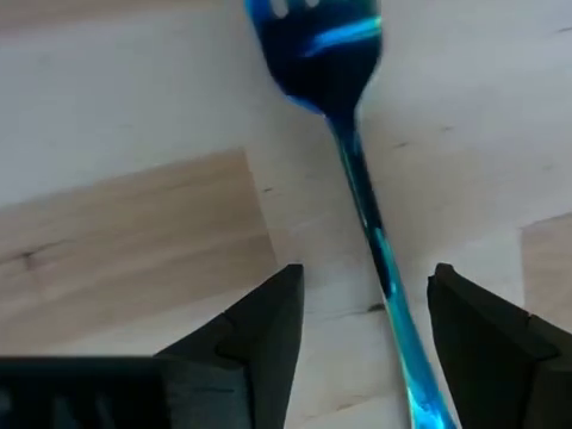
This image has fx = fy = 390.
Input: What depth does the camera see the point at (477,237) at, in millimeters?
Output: Somewhere near 112 millimeters.
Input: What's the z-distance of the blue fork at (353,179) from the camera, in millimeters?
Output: That's 103 millimeters.
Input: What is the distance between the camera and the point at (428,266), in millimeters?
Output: 113 millimeters, roughly.
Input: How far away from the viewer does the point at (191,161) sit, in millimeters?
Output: 99 millimeters from the camera.
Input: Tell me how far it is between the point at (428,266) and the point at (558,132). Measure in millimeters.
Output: The distance is about 54 millimeters.
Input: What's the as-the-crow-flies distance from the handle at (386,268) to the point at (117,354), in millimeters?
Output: I get 80 millimeters.
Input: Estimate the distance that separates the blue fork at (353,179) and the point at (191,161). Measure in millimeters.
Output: Just about 42 millimeters.
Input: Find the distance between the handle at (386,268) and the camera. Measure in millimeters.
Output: 110 millimeters or so.
